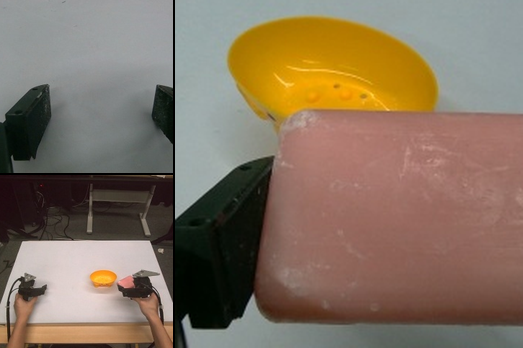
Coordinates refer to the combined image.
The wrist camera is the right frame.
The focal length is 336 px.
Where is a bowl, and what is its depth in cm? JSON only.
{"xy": [331, 71], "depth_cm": 21.6}
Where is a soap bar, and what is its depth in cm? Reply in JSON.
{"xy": [425, 216], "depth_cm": 7.4}
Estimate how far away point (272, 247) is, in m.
0.072
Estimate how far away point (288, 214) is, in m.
0.074
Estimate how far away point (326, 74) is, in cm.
21.6
